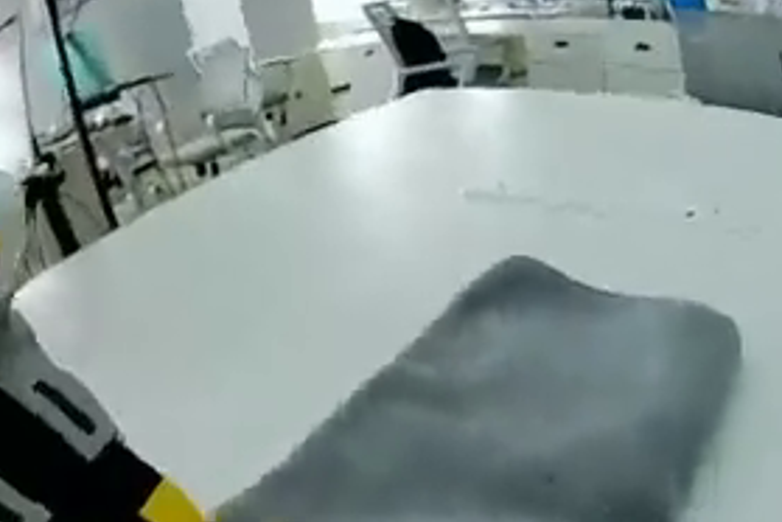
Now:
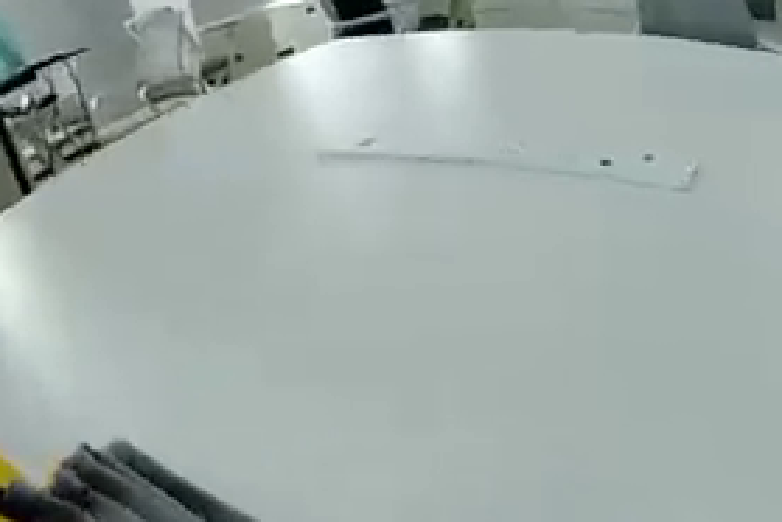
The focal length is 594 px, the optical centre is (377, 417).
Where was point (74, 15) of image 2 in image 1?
[129, 38]
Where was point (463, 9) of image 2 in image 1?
[516, 60]
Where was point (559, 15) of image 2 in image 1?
[606, 71]
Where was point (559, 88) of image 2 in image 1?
[640, 153]
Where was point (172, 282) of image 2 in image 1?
[386, 273]
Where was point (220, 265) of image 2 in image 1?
[423, 265]
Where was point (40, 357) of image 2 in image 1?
[282, 318]
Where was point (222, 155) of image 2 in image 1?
[376, 185]
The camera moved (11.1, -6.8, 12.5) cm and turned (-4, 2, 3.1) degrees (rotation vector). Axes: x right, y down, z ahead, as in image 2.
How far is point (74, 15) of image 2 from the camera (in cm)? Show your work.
Same point in image 1: (129, 38)
Lens distortion: too large to triangulate
Depth ≈ 335.2 cm
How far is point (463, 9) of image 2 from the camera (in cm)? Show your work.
Same point in image 1: (516, 60)
Lens distortion: too large to triangulate
Depth ≈ 254.4 cm
